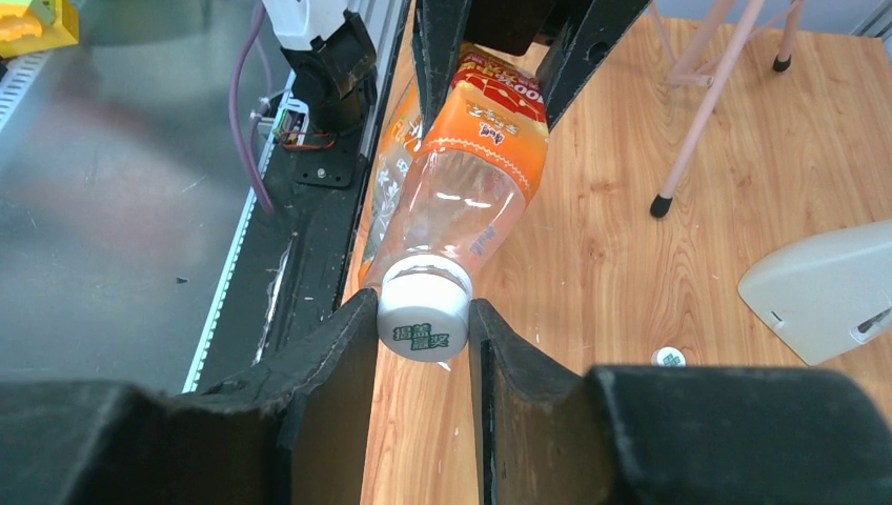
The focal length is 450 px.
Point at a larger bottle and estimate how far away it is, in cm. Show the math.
Location: (474, 170)
Edge pixels: (404, 186), (508, 231)
Apparent span = sqrt((508 - 404)^2 + (231 - 186)^2) = 113 px
Actual span ≈ 4.2 cm
Depth = focal length * actual span / apparent span = 450 * 4.2 / 113 = 16.7 cm
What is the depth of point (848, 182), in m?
0.560
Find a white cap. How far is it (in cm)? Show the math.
Location: (425, 302)
Edge pixels: (418, 359), (430, 255)
Apparent span = sqrt((430 - 418)^2 + (359 - 255)^2) = 105 px
Actual span ≈ 3.4 cm
Depth = focal length * actual span / apparent span = 450 * 3.4 / 105 = 14.6 cm
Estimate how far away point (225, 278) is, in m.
0.489
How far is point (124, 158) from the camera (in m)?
0.551
